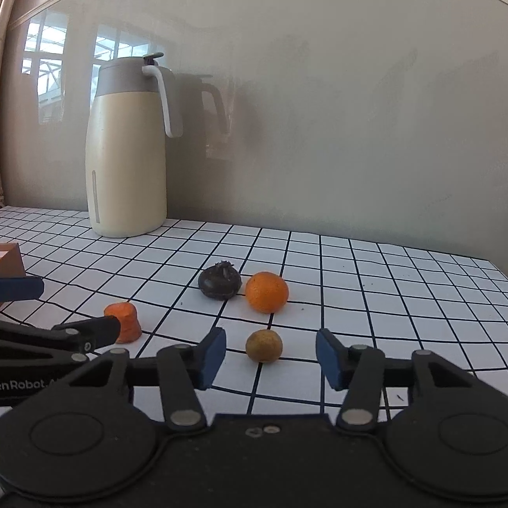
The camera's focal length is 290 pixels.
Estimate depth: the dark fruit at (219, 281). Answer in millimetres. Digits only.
278
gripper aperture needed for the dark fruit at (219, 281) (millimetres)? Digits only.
41
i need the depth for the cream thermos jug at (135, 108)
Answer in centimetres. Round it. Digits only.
33
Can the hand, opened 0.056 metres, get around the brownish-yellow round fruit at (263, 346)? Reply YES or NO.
YES.
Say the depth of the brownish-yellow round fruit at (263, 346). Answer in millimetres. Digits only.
204
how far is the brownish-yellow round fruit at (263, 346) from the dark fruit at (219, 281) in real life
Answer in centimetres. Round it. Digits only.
10
